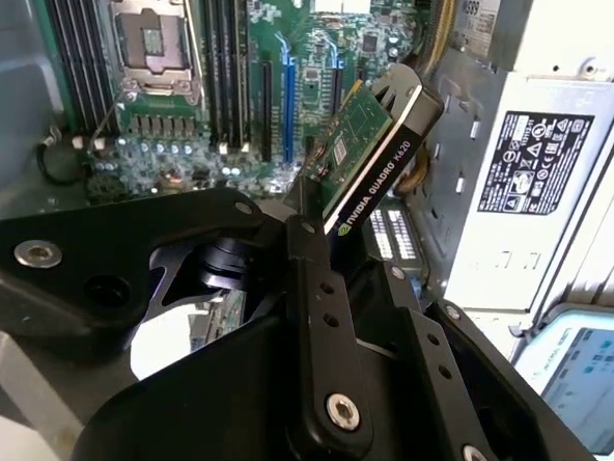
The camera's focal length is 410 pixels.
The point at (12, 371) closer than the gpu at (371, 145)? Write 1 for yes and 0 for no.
1
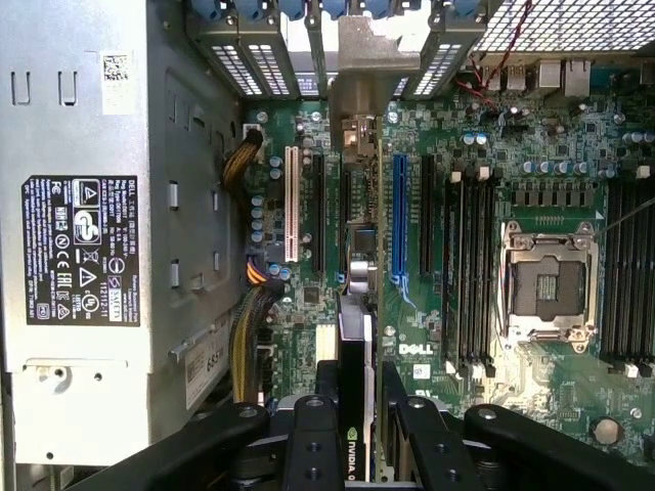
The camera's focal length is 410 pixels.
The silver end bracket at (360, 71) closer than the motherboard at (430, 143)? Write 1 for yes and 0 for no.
1
